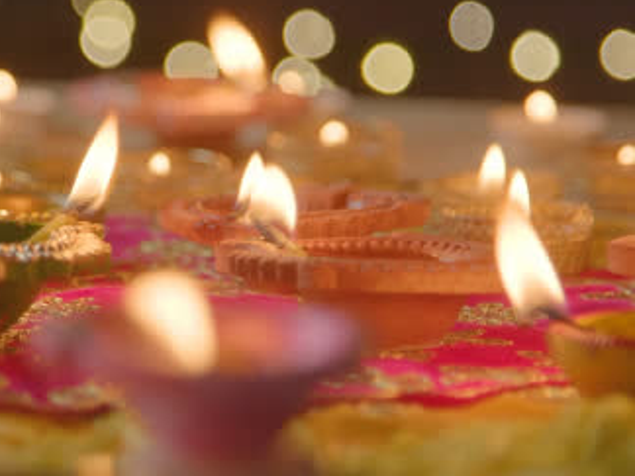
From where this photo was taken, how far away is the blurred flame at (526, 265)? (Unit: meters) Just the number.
0.428
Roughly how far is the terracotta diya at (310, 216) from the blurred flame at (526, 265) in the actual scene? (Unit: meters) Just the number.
0.106
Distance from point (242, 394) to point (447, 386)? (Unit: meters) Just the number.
0.106
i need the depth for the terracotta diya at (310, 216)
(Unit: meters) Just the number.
0.525
